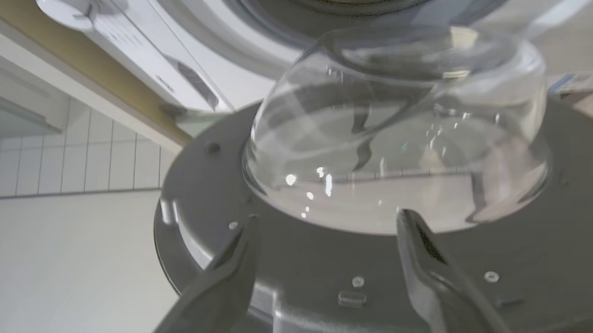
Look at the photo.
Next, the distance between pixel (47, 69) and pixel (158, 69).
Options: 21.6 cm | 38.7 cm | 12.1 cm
12.1 cm
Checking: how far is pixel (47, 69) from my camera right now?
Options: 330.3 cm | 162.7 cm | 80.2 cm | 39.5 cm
39.5 cm
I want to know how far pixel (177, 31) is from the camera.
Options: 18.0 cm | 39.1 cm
39.1 cm
